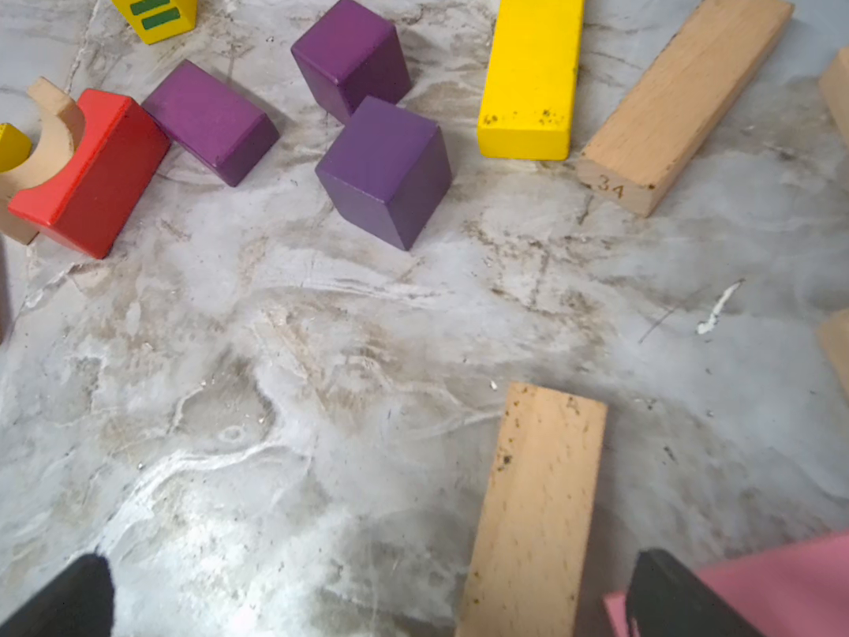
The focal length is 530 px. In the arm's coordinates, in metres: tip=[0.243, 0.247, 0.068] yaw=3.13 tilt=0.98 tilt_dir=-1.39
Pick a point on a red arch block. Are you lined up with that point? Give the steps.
Red arch block: at (95, 176)
Where the gripper would land if lowered vertically: (431, 581)
Gap right in the image ≈ -0.122 m
Gap up in the image ≈ 0.128 m
Image right, in the arm's axes = (cos(yaw), sin(yaw)) = (cos(3.13), sin(3.13)) = (-1.000, 0.012)
Image up, in the arm's axes = (-sin(yaw), cos(yaw)) = (-0.012, -1.000)
Move = gap right * image right + gap up * image up = -0.122 * (-1.000, 0.012) + 0.128 * (-0.012, -1.000) = (0.120, -0.129) m
Target = tip + move = (0.243, 0.247) + (0.120, -0.129) = (0.363, 0.118) m
Distance to move = sqrt(0.120^2 + (-0.129)^2) = 0.176 m
Lined up (within 0.02 m)? 0.176 >= 0.02, so no
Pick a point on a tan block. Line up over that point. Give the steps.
Tan block: at (529, 547)
Where the gripper would land if lowered vertically: (431, 581)
Gap right in the image ≈ 0.026 m
Gap up in the image ≈ 0.006 m
Image right, in the arm's axes = (cos(yaw), sin(yaw)) = (cos(3.13), sin(3.13)) = (-1.000, 0.012)
Image up, in the arm's axes = (-sin(yaw), cos(yaw)) = (-0.012, -1.000)
Move = gap right * image right + gap up * image up = 0.026 * (-1.000, 0.012) + 0.006 * (-0.012, -1.000) = (-0.026, -0.006) m
Target = tip + move = (0.243, 0.247) + (-0.026, -0.006) = (0.217, 0.241) m
Distance to move = sqrt((-0.026)^2 + (-0.006)^2) = 0.027 m
Lined up already (within 0.02 m)? 0.027 >= 0.02, so no
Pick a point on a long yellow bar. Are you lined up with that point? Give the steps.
Long yellow bar: at (532, 46)
Where the gripper would land if lowered vertically: (431, 581)
Gap right in the image ≈ 0.045 m
Gap up in the image ≈ 0.151 m
Image right, in the arm's axes = (cos(yaw), sin(yaw)) = (cos(3.13), sin(3.13)) = (-1.000, 0.012)
Image up, in the arm's axes = (-sin(yaw), cos(yaw)) = (-0.012, -1.000)
Move = gap right * image right + gap up * image up = 0.045 * (-1.000, 0.012) + 0.151 * (-0.012, -1.000) = (-0.047, -0.150) m
Target = tip + move = (0.243, 0.247) + (-0.047, -0.150) = (0.196, 0.097) m
Distance to move = sqrt((-0.047)^2 + (-0.150)^2) = 0.157 m
Lined up (within 0.02 m)? 0.157 >= 0.02, so no
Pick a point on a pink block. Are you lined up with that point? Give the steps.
Pink block: at (824, 618)
Where the gripper would land if lowered vertically: (431, 581)
Gap right in the image ≈ 0.081 m
Gap up in the image ≈ -0.006 m
Image right, in the arm's axes = (cos(yaw), sin(yaw)) = (cos(3.13), sin(3.13)) = (-1.000, 0.012)
Image up, in the arm's axes = (-sin(yaw), cos(yaw)) = (-0.012, -1.000)
Move = gap right * image right + gap up * image up = 0.081 * (-1.000, 0.012) + (-0.006) * (-0.012, -1.000) = (-0.081, 0.007) m
Target = tip + move = (0.243, 0.247) + (-0.081, 0.007) = (0.162, 0.254) m
Distance to move = sqrt((-0.081)^2 + 0.007^2) = 0.081 m
Lined up (within 0.02 m)? 0.081 >= 0.02, so no
